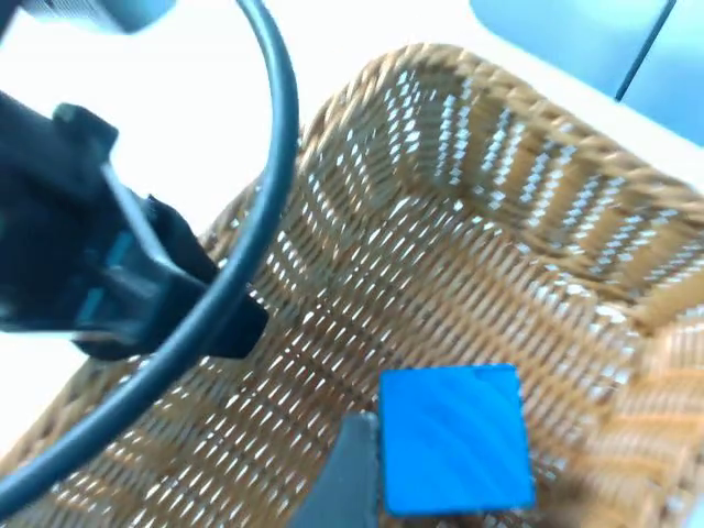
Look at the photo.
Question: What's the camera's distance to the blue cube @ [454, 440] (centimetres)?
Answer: Close to 23 cm.

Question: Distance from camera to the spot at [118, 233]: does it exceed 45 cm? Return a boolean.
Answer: False

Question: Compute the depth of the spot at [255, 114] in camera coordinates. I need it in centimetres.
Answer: I'd estimate 48 cm.

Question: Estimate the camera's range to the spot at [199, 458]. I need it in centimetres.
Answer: Depth: 36 cm.

